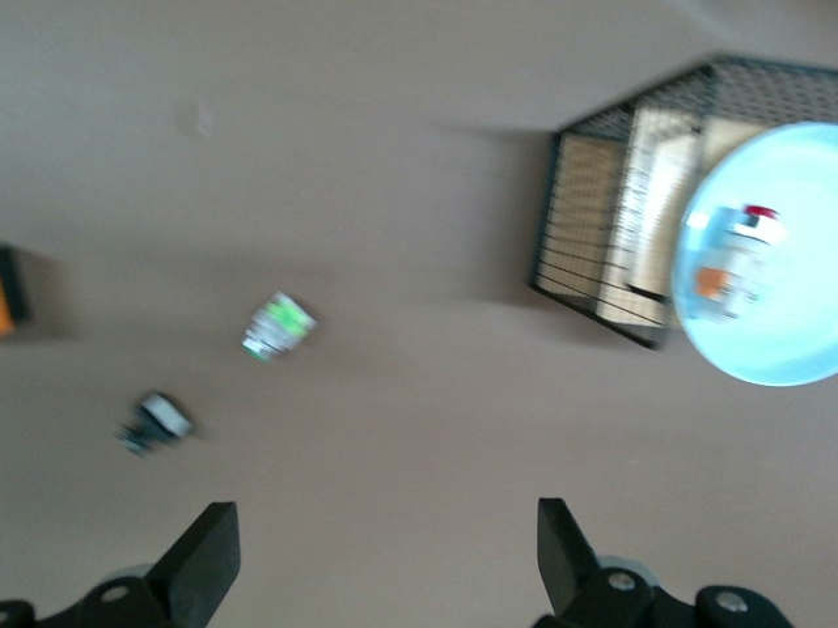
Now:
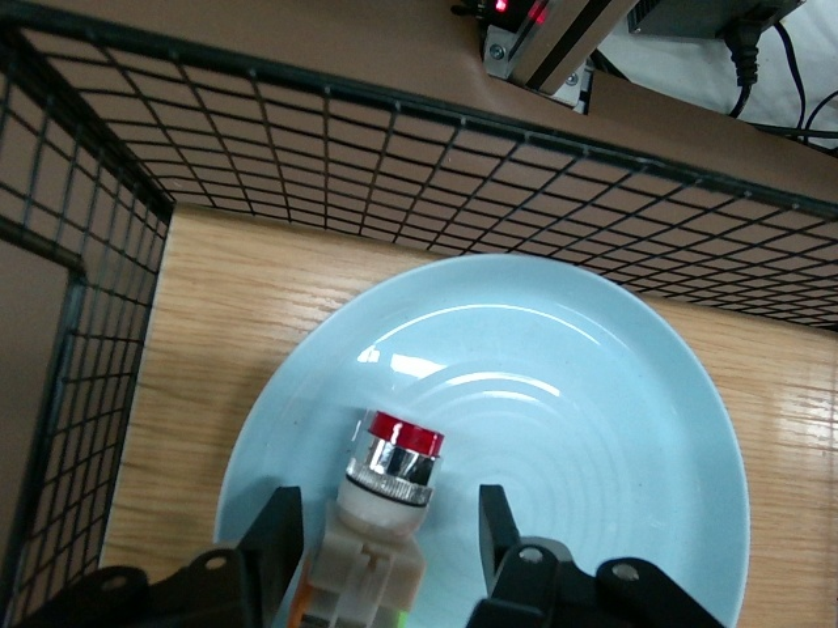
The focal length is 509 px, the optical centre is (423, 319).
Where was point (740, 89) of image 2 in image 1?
out of view
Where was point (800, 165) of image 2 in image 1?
out of view
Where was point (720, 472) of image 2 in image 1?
out of view
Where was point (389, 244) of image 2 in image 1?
[742, 117]
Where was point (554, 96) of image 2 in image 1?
out of view
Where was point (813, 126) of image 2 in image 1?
out of view
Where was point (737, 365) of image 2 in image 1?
out of view
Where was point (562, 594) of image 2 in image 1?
on the gripper
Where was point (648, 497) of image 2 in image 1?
out of view
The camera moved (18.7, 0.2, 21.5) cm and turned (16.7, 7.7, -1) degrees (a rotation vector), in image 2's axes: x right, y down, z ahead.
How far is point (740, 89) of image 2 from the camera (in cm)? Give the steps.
Same point in image 1: out of view, so can't triangulate
Depth ≈ 43.1 cm
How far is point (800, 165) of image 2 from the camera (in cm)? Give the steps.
Same point in image 1: out of view, so can't triangulate
Depth ≈ 43.2 cm
